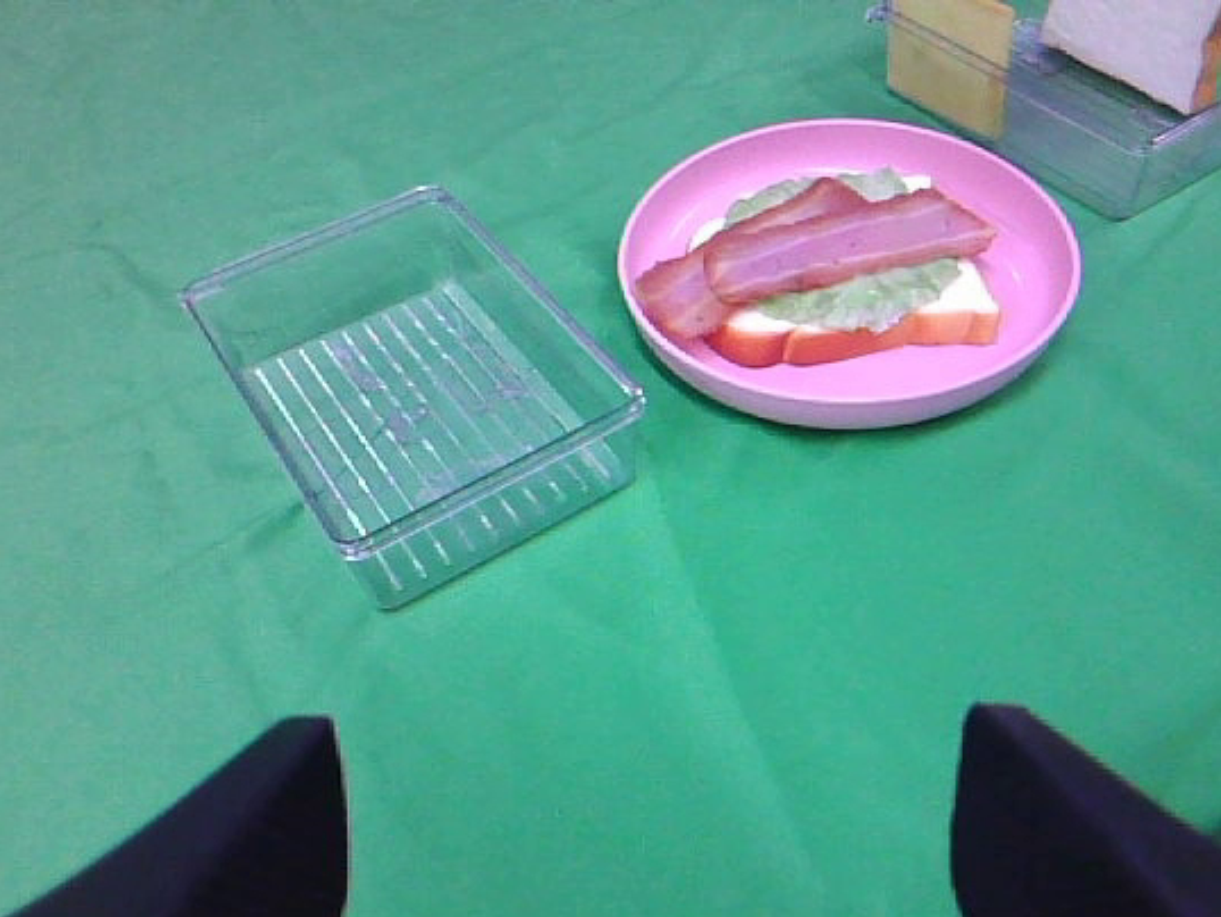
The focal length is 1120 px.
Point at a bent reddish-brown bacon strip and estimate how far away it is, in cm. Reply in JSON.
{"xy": [913, 228], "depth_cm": 52.7}
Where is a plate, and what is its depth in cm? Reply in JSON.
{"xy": [913, 384], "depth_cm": 50.1}
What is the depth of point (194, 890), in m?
0.084
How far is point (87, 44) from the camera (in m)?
0.769
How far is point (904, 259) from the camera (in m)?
0.516
